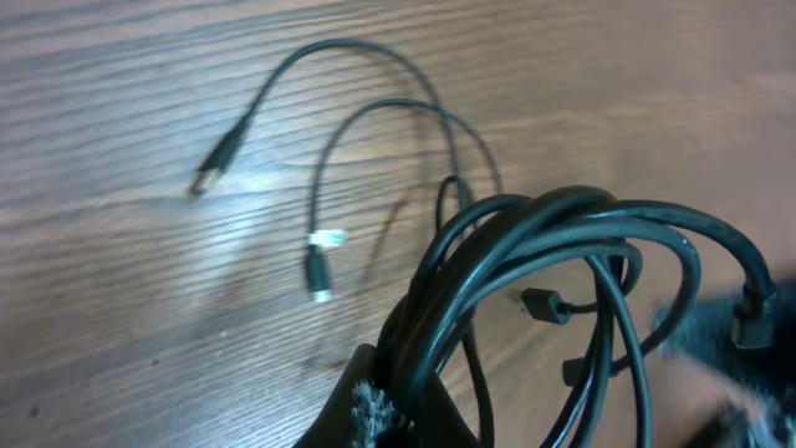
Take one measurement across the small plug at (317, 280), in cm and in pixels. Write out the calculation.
Actual span ≈ 3.5 cm
Endpoints: (311, 244), (321, 302)
Span in pixels = sqrt((321 - 311)^2 + (302 - 244)^2) = 59 px
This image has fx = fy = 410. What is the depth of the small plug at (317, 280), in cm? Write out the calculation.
Depth = focal length * actual span / span in pixels = 410 * 3.5 / 59 = 24.3 cm
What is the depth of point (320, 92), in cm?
24.5
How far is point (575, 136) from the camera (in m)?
0.35
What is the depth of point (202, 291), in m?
0.21
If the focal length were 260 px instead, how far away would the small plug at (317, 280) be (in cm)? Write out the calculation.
Depth = focal length * actual span / span in pixels = 260 * 3.5 / 59 = 15.4 cm
